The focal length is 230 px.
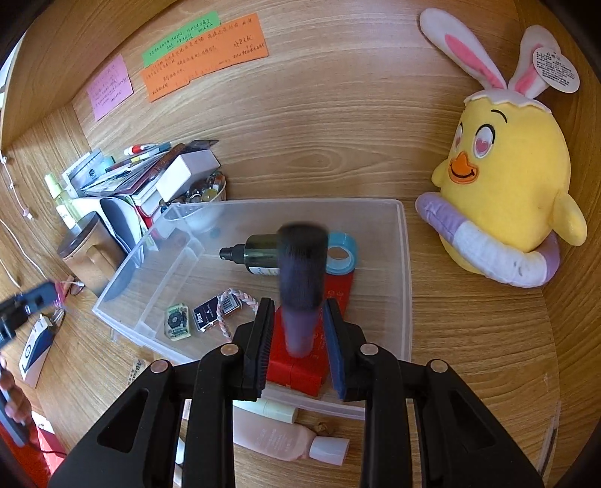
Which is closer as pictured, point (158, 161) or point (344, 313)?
point (344, 313)

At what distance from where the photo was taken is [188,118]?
0.918 ft

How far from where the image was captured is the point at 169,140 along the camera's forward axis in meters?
0.314

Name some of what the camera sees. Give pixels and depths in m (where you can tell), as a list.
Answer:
- bottle (259, 259): 0.221 m
- makeup brush (302, 278)
- clear bin (404, 263)

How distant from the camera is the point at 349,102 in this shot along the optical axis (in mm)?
227

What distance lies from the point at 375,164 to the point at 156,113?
13.65 inches

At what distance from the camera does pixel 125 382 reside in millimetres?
177

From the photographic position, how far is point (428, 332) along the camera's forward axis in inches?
6.60

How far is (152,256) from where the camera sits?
231 millimetres

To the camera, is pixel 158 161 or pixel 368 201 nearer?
pixel 368 201

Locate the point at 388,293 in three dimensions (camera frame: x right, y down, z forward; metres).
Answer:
(0.085, 0.041, 0.202)

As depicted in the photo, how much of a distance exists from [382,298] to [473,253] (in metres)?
0.095

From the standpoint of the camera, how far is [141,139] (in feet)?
1.042

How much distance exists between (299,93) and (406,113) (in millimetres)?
128

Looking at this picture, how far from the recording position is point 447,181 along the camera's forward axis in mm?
176

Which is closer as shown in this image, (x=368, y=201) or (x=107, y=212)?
(x=368, y=201)

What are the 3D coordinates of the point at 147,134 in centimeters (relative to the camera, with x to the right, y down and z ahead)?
(-26.2, -20.2, 30.9)

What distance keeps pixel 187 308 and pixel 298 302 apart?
15.6cm
